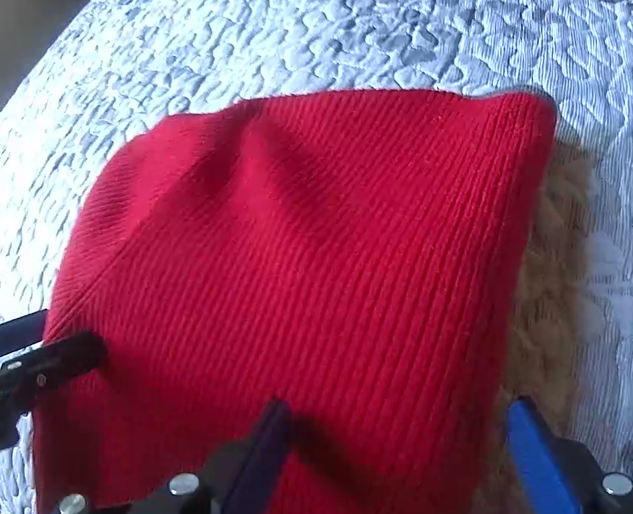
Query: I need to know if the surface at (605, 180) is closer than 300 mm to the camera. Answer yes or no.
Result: Yes
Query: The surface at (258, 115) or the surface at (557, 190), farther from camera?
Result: Out of the surface at (258, 115) and the surface at (557, 190), the one further from the camera is the surface at (258, 115).
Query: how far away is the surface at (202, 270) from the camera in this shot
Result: The image puts the surface at (202, 270) at a depth of 168 mm.
